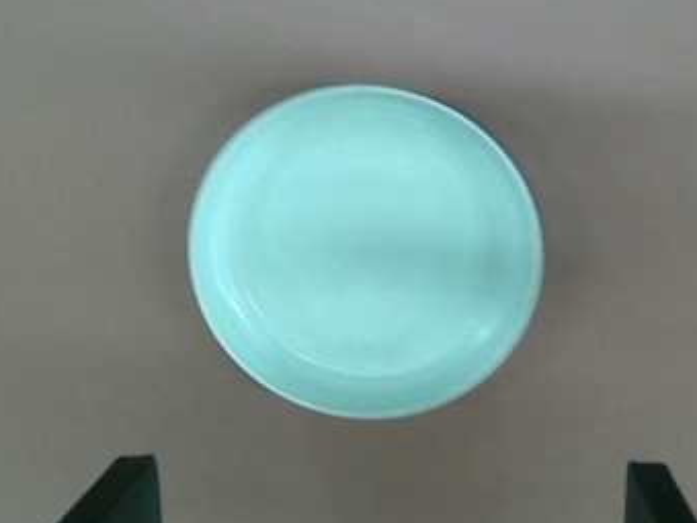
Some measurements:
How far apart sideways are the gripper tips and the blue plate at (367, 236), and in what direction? For the blue plate: 3.6 cm to the left.
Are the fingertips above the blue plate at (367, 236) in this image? No.
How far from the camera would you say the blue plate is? About 46.7 cm from the camera.
